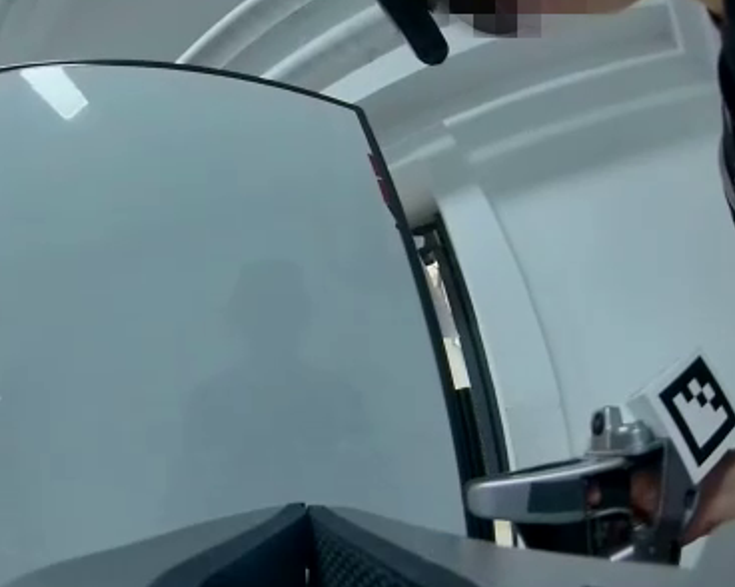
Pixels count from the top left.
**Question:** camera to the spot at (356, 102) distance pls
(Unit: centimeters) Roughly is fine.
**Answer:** Around 91 centimeters.

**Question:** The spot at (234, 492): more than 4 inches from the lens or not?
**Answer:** Yes.

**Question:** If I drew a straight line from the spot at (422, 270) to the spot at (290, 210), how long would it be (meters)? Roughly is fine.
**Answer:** Around 0.20 meters.

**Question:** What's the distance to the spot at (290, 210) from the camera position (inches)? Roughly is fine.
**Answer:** Around 14 inches.

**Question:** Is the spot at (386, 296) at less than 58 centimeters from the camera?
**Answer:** Yes.

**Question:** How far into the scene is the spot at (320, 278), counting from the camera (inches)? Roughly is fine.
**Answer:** Around 13 inches.

